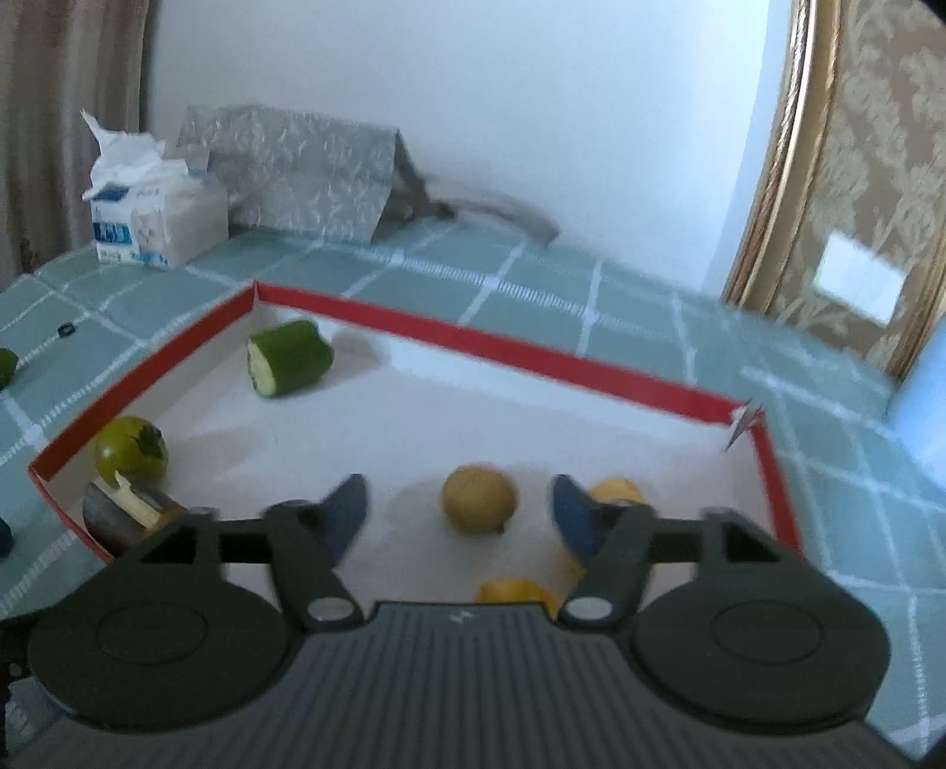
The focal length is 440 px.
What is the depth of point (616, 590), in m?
0.061
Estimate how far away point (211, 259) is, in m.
0.360
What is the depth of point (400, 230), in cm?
46.4
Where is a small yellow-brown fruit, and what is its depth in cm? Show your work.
Pixel: (478, 497)
Edges: (440, 499), (517, 499)
Apparent size = 517 - 440 = 77 px
Real size ~ 3.0 cm
Depth = focal length * real size / apparent size = 440 * 3.0 / 77 = 17.1 cm
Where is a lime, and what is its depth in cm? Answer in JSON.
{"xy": [129, 444], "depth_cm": 13.9}
